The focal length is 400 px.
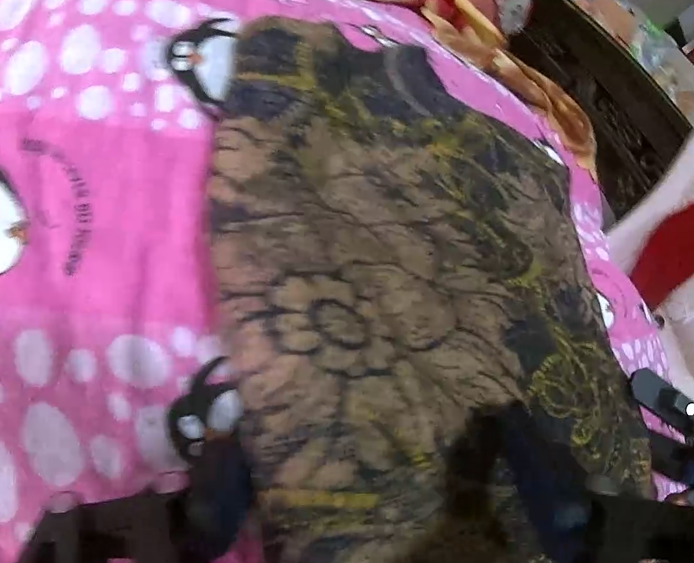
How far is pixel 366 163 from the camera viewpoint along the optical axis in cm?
15.0

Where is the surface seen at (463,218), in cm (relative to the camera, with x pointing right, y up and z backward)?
(5.0, 2.7, -16.5)

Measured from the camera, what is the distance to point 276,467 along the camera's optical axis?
0.084 m

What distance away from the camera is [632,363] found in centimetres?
26.3

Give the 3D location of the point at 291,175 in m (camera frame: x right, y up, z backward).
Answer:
(-0.019, 0.036, -0.130)

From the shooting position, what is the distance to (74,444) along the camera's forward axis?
0.080m

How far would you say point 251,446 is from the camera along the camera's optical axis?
87 millimetres

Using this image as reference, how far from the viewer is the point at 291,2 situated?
170mm

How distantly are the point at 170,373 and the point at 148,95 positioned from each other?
0.099 metres

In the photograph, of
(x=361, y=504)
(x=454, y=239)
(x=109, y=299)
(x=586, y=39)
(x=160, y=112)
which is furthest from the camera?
(x=586, y=39)

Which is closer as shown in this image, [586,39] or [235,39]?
[235,39]

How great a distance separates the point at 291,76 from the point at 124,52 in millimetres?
68

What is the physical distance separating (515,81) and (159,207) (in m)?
0.472

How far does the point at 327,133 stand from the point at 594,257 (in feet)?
0.848

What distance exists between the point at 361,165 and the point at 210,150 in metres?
0.058

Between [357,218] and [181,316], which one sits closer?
[181,316]

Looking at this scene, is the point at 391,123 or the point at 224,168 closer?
the point at 224,168

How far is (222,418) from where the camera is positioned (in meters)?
0.107

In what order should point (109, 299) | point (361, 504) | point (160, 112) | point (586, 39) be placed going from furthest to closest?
point (586, 39) > point (160, 112) > point (109, 299) > point (361, 504)

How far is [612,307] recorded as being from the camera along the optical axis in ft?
0.878

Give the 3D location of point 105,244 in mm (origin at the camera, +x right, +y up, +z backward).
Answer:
(-75, 12, -107)

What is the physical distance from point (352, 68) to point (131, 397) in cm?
15.1

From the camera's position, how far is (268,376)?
0.314 ft
